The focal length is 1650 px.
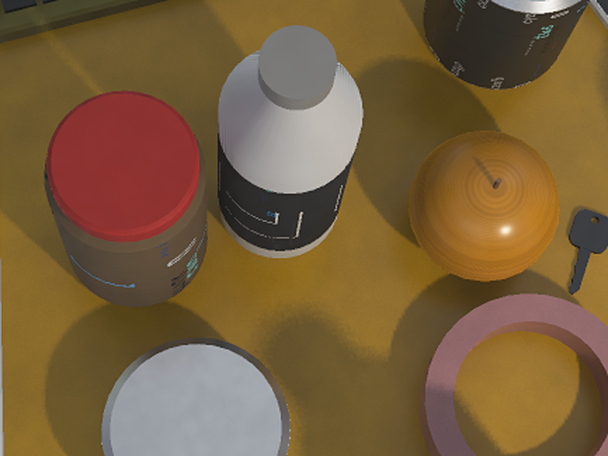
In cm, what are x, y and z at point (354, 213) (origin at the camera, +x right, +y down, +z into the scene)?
(2.5, -0.7, 81.5)

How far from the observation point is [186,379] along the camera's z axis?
755 millimetres

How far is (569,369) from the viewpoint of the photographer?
801mm

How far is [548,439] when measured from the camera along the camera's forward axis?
79.1 centimetres

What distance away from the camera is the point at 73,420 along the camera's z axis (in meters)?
0.782

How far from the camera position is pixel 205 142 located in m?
0.821

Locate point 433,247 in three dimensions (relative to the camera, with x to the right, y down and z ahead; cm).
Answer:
(6.0, 0.9, 77.0)

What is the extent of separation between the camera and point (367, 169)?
0.822m

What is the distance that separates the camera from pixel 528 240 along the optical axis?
0.759 metres

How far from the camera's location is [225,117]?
2.224ft

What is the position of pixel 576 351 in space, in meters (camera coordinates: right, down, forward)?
(0.132, 0.060, 0.800)

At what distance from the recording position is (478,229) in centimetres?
75.3
